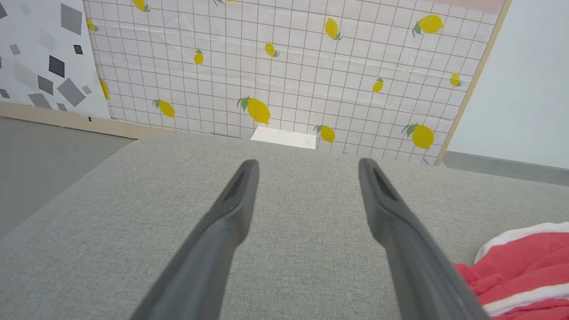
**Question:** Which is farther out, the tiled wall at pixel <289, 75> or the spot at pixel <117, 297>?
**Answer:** tiled wall at pixel <289, 75>

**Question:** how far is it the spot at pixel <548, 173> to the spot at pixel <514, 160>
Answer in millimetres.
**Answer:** 202

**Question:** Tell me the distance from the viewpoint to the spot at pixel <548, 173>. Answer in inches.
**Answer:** 43.3

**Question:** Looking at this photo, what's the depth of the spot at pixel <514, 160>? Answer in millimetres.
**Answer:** 1089

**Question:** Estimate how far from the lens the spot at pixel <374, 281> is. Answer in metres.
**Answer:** 0.227

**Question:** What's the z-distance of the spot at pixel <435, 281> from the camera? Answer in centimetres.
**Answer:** 6.5

